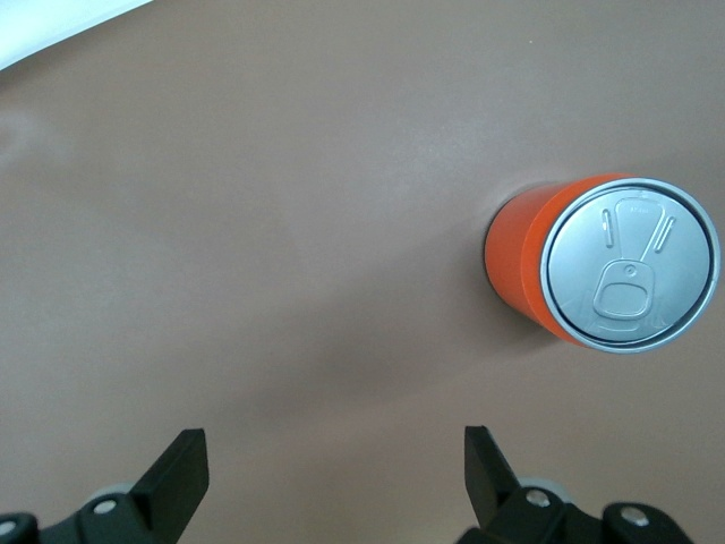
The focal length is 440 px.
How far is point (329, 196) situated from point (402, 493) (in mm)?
456

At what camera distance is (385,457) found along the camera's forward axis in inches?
25.78

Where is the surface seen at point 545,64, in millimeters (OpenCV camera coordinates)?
(237, -276, 571)

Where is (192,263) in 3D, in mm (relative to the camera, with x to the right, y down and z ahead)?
(-250, -15, 630)

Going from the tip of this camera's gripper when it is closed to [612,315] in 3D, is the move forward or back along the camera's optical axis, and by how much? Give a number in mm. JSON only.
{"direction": "forward", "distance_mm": 249}

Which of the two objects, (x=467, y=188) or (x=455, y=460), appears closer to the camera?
(x=467, y=188)

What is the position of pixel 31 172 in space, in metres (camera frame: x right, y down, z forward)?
(-0.479, -0.145, 0.623)

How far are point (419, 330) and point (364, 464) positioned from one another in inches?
8.77

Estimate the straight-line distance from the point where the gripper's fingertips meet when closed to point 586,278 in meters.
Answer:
0.335

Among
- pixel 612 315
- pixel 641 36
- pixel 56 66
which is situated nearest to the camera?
pixel 612 315

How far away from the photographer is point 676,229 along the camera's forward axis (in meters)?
0.399

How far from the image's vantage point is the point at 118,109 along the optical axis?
60.5 centimetres

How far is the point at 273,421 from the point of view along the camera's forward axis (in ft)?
2.151

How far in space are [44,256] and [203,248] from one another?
0.240 meters

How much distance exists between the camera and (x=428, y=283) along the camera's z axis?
61.8 cm

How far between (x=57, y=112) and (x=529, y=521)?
0.750 metres

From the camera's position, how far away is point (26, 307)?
651 mm

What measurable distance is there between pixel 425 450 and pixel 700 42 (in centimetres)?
66.2

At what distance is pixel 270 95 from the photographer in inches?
23.37

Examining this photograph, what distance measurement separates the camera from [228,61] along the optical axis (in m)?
0.590

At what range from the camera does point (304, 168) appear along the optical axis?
605 millimetres

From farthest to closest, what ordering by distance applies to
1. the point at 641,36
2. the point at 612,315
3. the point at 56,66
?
the point at 56,66, the point at 641,36, the point at 612,315

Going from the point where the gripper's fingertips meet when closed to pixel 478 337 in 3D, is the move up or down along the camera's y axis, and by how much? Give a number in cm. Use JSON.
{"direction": "down", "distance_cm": 3.1}

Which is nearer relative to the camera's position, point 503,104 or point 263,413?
point 503,104

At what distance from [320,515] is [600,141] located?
2.222 ft

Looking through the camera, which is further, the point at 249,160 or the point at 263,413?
the point at 263,413

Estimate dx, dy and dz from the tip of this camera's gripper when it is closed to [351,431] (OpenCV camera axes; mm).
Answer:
(-9, 175, 488)
